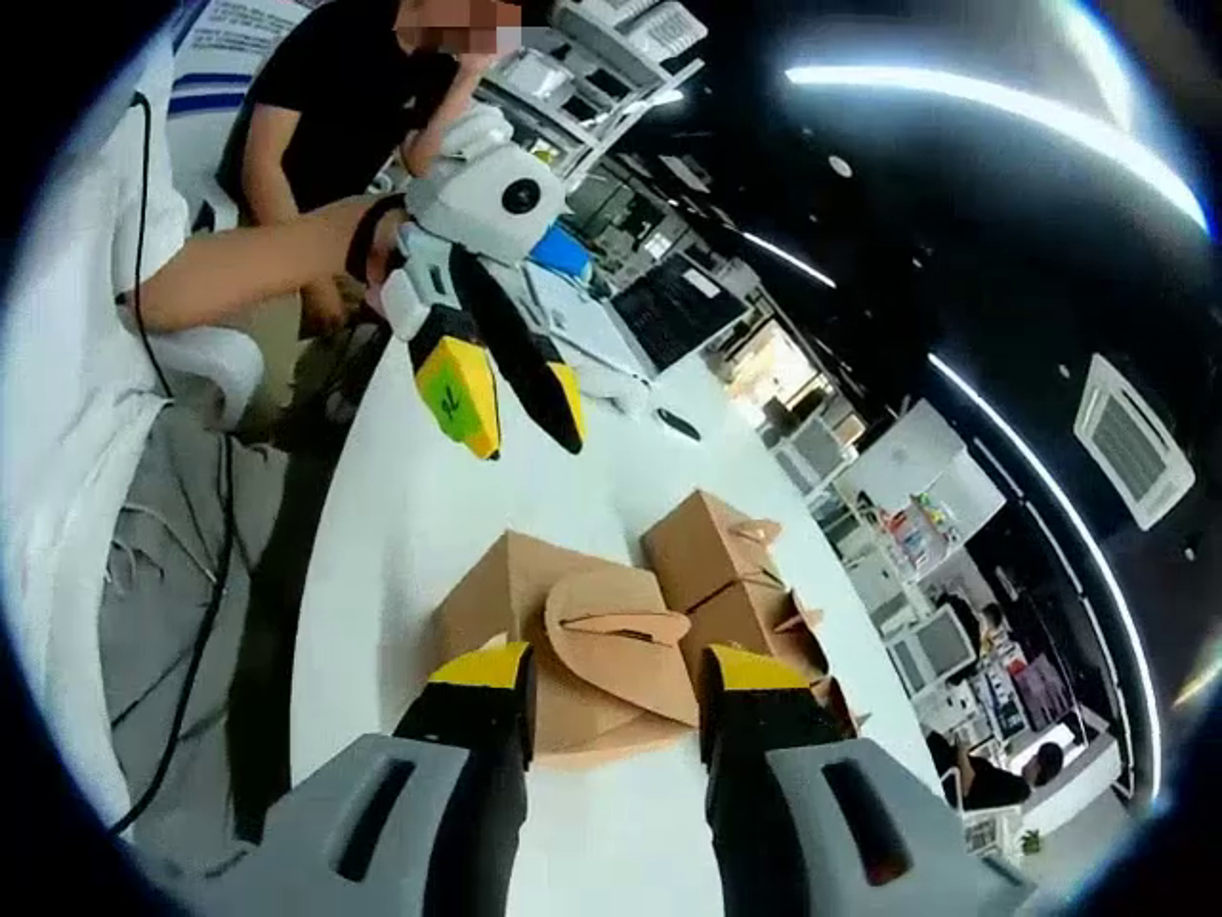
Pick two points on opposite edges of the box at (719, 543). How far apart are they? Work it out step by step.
Physical size: about 12.5 cm
Endpoints: (650, 561), (778, 529)
Size in pixels = sqrt((778 - 650)^2 + (561 - 529)^2) = 132 px
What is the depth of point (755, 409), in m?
5.383
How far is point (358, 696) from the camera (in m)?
0.133
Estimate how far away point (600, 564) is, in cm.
19.0
